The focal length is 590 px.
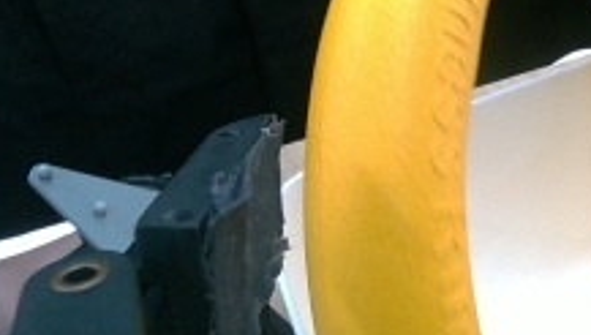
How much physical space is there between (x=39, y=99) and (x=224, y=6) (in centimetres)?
40.2

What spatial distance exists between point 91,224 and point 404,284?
0.230 meters

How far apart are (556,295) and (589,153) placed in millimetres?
96

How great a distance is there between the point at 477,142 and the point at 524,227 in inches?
2.97

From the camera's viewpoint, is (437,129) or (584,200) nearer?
(437,129)

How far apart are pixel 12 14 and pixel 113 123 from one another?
27.5cm

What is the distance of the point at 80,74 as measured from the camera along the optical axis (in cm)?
124.6

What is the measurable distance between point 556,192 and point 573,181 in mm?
12

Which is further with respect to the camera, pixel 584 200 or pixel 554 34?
pixel 554 34

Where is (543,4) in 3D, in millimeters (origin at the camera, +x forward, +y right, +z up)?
(1439, 645, 426)

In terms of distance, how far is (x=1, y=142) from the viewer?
4.239 feet

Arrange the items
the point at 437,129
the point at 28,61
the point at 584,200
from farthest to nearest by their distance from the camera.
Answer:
the point at 28,61 > the point at 584,200 > the point at 437,129

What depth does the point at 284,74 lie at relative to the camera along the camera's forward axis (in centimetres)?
136.3

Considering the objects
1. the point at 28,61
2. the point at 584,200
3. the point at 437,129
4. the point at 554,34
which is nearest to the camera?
the point at 437,129

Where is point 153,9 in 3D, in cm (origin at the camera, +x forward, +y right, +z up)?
(121.6, -27.4, 31.5)

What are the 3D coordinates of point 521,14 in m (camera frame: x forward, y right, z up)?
(1.437, 0.583, 0.393)

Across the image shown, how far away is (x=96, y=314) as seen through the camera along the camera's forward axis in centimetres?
6.7

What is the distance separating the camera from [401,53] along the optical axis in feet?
0.245

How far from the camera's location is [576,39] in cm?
152.0

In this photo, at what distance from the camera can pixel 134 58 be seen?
1255 mm

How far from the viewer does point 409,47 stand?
2.93 inches

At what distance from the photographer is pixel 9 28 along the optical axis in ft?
3.853

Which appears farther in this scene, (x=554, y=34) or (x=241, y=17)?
(x=554, y=34)
